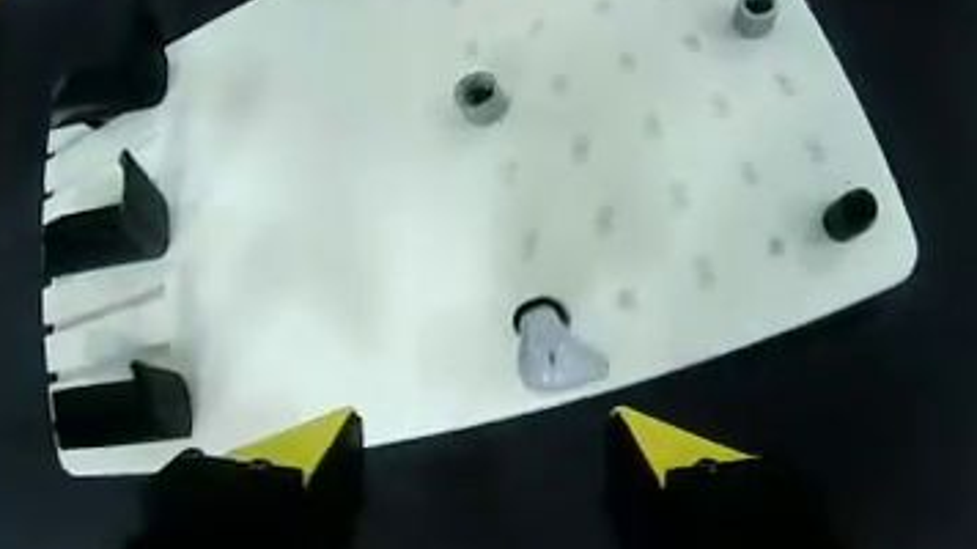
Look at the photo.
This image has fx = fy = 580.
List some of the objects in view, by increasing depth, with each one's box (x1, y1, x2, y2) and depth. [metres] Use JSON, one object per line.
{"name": "black cylinder", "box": [821, 189, 878, 242], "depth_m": 0.122}
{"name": "black plastic bracket", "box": [52, 362, 192, 450], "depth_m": 0.124}
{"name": "black plastic bracket", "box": [44, 151, 170, 280], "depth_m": 0.150}
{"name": "gray cylinder", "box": [456, 71, 510, 126], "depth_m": 0.154}
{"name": "black plastic bracket", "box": [49, 3, 170, 129], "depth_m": 0.174}

